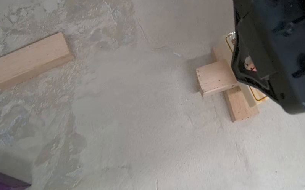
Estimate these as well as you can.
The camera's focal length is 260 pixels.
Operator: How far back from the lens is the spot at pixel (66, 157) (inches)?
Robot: 10.3
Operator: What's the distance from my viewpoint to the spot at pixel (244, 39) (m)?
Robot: 0.113
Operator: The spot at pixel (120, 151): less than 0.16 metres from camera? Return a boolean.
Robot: False
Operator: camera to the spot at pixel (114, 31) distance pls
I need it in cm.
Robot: 28.9
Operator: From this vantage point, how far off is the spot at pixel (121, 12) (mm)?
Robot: 294
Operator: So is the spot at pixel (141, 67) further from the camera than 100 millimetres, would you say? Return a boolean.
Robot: True
